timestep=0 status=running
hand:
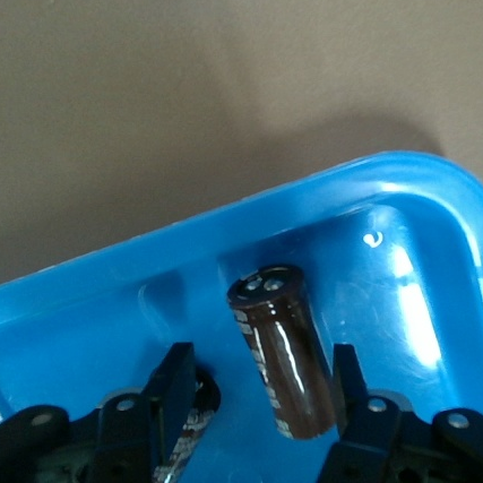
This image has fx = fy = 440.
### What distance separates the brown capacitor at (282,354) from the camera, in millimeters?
151 mm

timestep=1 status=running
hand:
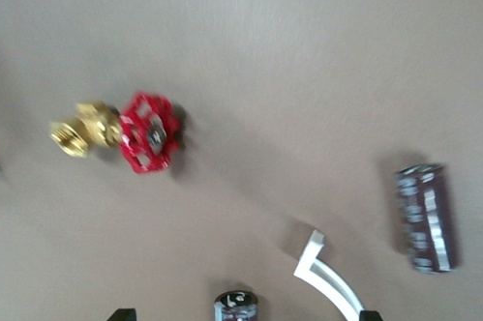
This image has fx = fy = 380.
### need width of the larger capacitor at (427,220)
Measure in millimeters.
27 mm

